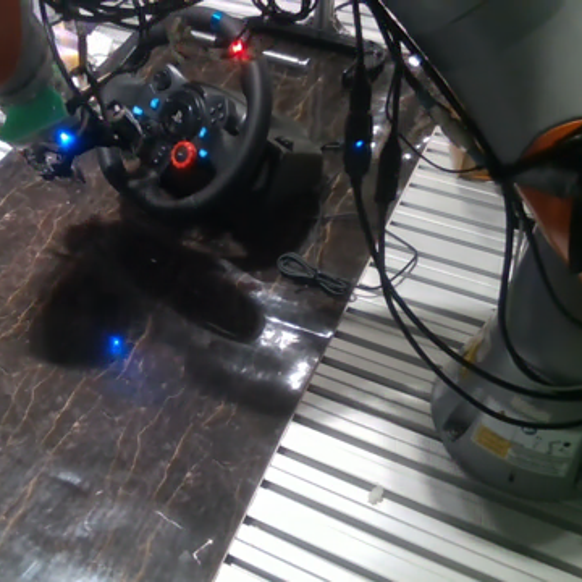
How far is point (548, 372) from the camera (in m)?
0.65
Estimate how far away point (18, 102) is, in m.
0.79
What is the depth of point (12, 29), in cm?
69.1
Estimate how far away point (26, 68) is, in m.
0.74
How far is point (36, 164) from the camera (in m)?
0.94
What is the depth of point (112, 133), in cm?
95.5
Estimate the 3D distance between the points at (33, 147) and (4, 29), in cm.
26.6
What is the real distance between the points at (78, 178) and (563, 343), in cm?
64.2
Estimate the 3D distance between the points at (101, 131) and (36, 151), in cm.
8.6
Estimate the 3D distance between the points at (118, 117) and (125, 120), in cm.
1.0
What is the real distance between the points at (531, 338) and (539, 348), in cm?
1.1
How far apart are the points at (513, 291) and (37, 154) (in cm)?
58.4
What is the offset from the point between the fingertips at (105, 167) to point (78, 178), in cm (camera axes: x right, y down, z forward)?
-3.7, 1.6, -0.6
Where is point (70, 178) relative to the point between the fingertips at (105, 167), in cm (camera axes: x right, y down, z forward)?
-4.4, 1.9, -2.3
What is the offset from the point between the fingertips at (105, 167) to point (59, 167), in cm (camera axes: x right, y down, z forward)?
-5.6, 0.6, -3.9
